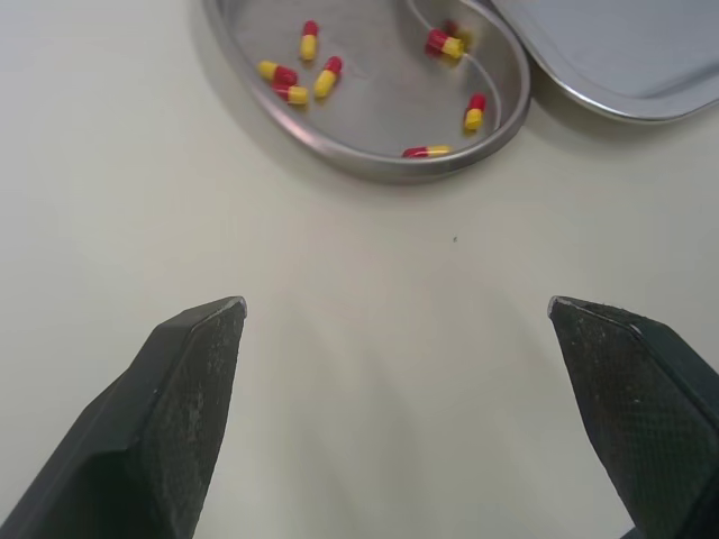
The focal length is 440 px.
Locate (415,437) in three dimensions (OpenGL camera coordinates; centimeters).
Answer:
(1.9, -5.9, -15.6)

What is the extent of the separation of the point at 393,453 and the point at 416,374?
1.13 inches

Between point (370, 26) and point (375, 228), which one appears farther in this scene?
point (370, 26)

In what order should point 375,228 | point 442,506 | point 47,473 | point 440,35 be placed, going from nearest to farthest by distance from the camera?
1. point 47,473
2. point 442,506
3. point 375,228
4. point 440,35

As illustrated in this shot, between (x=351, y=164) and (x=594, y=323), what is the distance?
122 mm

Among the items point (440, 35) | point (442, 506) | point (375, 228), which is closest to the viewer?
point (442, 506)

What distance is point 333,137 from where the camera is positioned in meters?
0.199

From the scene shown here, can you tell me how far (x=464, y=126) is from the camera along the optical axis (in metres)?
0.209

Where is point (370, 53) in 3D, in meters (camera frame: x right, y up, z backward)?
(0.005, 0.108, -0.220)

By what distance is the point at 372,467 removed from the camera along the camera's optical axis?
0.152 meters

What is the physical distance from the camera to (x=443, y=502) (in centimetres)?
14.7

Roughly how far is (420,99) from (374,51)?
3.6 cm

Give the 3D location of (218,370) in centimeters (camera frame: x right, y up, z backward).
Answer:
(-2.7, -1.9, -8.3)

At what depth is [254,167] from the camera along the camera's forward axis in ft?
0.617

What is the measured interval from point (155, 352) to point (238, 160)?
13.6 centimetres

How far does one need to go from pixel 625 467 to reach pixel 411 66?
0.199m

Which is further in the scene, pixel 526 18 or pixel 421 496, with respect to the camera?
pixel 526 18

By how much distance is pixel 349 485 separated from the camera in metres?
0.148

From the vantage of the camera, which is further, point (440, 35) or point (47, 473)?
point (440, 35)

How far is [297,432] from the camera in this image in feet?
0.497

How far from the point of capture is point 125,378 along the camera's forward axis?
0.208 ft

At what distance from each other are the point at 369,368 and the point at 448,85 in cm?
14.4

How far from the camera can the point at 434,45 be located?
22.1 cm
